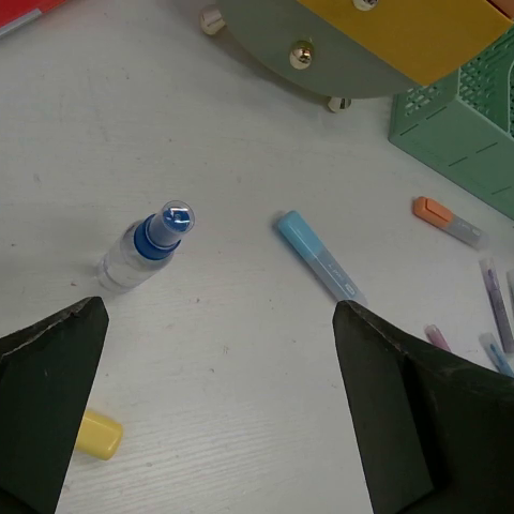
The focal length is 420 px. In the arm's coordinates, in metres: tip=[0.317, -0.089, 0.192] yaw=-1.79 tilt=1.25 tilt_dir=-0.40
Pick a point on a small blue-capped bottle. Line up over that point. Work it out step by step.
Small blue-capped bottle: pixel (147, 248)
Spot straight below the gripper: (112, 352)
Error right in the picture ~ -0.007 m, ignoring height (the point only appears right of the landing spot because of the viewpoint)
Error up in the picture ~ 0.045 m
Picture right, in the arm's axes = (cos(yaw), sin(yaw)) = (cos(-1.79), sin(-1.79)) = (-0.217, -0.976)
Picture up, in the arm's axes = (-sin(yaw), cos(yaw)) = (0.976, -0.217)
Move = error right * picture right + error up * picture up = -0.007 * (-0.217, -0.976) + 0.045 * (0.976, -0.217) = (0.045, -0.003) m
Target = tip + move = (0.317, -0.089) + (0.045, -0.003) = (0.362, -0.092) m
Length of the move = sqrt(0.045**2 + (-0.003)**2) = 0.045 m
Lined up already (within 0.02 m)? 0.045 >= 0.02, so no
